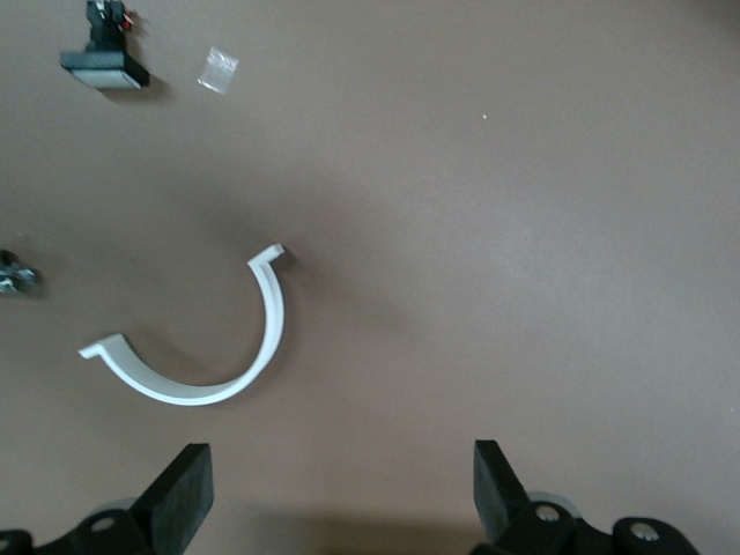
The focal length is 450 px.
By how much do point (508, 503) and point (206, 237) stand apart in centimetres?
33.2

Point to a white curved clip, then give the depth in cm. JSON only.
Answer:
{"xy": [206, 394], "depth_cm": 38.4}

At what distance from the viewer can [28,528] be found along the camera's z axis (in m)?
0.432

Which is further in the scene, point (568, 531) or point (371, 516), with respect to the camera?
point (371, 516)

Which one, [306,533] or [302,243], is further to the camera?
[306,533]

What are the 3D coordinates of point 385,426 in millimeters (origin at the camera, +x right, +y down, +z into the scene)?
(11, 127, 396)

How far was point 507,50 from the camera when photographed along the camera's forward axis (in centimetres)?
34.3

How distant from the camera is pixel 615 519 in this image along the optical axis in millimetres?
398

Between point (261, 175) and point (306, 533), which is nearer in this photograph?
point (261, 175)

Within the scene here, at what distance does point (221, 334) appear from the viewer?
391 mm

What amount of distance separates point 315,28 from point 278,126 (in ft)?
0.263

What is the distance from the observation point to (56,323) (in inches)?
15.64

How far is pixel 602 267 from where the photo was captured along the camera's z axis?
1.197 feet

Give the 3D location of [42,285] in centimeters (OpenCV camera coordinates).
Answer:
(-29.3, 0.2, 39.2)

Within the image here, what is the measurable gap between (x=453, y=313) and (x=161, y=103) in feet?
0.973

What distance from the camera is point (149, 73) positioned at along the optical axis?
35.9 centimetres

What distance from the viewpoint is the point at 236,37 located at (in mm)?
352

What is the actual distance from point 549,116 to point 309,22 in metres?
0.202
